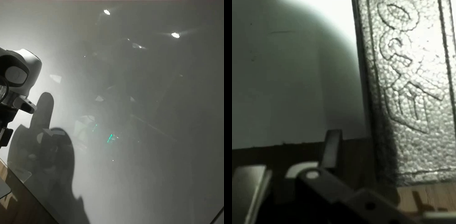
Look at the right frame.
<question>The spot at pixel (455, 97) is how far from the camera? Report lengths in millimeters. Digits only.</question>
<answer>144</answer>
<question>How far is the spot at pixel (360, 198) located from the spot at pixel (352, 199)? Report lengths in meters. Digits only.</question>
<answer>0.002</answer>
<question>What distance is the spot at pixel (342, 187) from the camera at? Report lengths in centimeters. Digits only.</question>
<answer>10.0</answer>
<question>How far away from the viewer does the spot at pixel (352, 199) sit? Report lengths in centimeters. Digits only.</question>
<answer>9.3</answer>
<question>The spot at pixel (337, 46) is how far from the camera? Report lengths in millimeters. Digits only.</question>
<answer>211</answer>
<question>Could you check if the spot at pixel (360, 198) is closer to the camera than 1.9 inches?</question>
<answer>No</answer>
